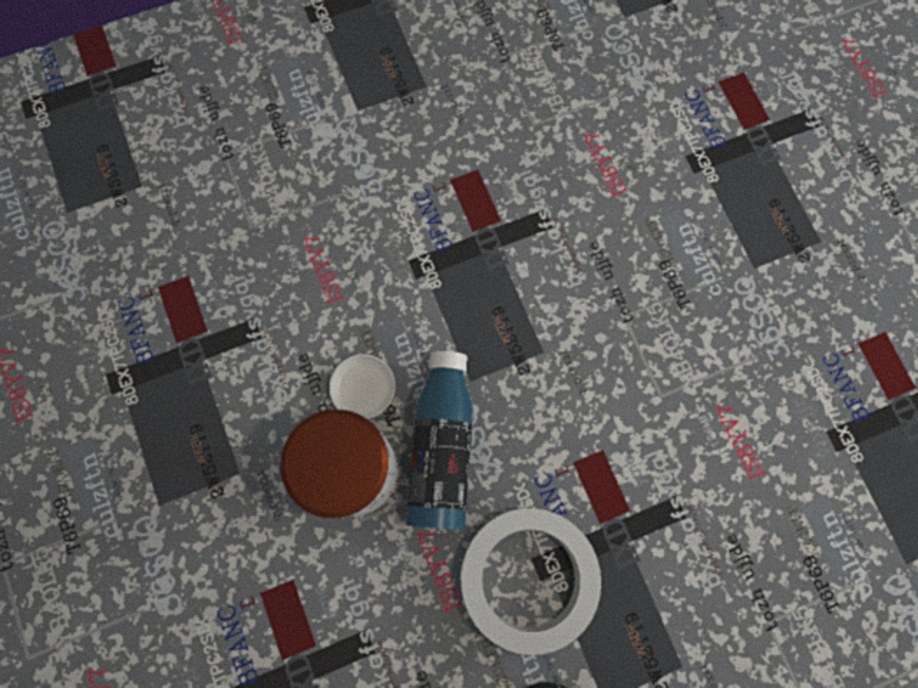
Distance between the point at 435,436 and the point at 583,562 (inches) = 6 inches
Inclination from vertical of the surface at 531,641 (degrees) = 90 degrees
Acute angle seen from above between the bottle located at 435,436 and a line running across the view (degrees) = 86 degrees
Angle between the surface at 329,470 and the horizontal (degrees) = 0 degrees
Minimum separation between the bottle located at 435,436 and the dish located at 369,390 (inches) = 1 inch
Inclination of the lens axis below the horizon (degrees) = 77 degrees
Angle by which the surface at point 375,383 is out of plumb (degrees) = 90 degrees
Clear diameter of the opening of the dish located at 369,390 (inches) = 2 inches
